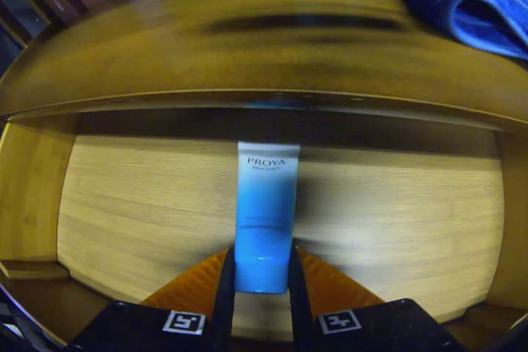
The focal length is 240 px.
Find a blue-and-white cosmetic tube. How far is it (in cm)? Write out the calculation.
Position in the image: (266, 193)
Edges: (236, 216), (292, 219)
Size in pixels = √((292 − 236)² + (219 − 216)²) = 56 px
True size ≈ 3.1 cm
Depth = focal length × true size / size in pixels = 240 × 3.1 / 56 = 13.3 cm
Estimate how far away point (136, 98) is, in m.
0.08
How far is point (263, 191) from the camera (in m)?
0.13
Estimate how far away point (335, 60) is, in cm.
7.2
